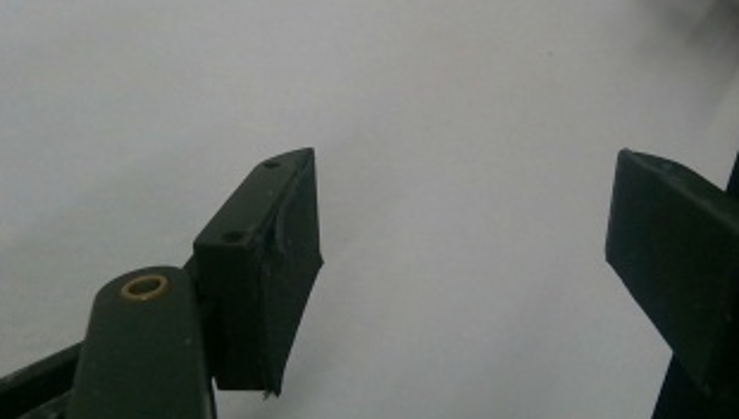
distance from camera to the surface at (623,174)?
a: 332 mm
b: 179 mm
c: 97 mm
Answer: c
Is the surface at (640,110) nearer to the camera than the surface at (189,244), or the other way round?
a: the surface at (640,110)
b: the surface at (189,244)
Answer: b
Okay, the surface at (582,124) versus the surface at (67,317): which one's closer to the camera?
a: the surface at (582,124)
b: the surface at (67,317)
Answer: b
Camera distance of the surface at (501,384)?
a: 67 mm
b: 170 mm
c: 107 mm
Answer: b
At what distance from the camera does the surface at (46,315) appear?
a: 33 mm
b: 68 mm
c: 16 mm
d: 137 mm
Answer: d
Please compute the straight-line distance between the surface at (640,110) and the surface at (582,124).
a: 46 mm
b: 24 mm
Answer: a
